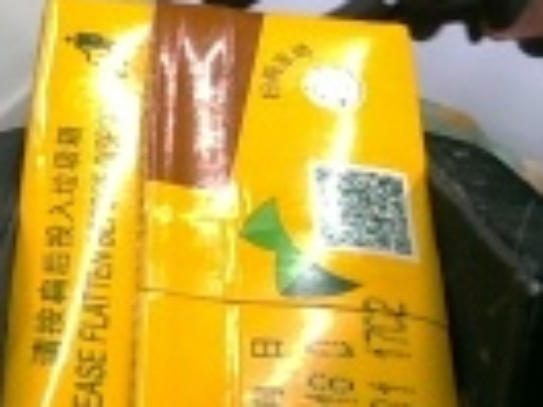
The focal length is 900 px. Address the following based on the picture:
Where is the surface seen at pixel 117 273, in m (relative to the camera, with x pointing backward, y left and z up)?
(-0.089, 0.016, -0.007)

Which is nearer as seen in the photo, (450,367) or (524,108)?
(450,367)

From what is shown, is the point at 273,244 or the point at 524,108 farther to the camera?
the point at 524,108

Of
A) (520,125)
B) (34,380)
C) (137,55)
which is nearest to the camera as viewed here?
(34,380)

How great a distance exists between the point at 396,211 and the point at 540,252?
0.019 m

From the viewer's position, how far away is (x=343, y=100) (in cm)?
10.6

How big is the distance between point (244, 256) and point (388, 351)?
1.7 cm

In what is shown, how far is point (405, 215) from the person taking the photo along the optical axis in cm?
9.9

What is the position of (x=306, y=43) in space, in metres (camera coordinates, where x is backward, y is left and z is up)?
(-0.112, -0.004, 0.020)

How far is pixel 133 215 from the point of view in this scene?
92 millimetres

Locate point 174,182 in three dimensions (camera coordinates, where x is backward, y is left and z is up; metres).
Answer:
(-0.095, 0.011, 0.002)

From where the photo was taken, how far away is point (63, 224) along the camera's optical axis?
0.090 m

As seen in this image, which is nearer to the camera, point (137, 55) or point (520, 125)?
point (137, 55)

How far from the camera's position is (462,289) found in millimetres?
91

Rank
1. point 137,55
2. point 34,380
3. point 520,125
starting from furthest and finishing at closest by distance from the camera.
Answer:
point 520,125
point 137,55
point 34,380

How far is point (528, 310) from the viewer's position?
3.10 inches

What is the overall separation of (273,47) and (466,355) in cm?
4.4

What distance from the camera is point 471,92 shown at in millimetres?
492

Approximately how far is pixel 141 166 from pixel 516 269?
3.9 centimetres

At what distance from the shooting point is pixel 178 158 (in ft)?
0.318

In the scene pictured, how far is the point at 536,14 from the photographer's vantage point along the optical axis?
0.998 ft
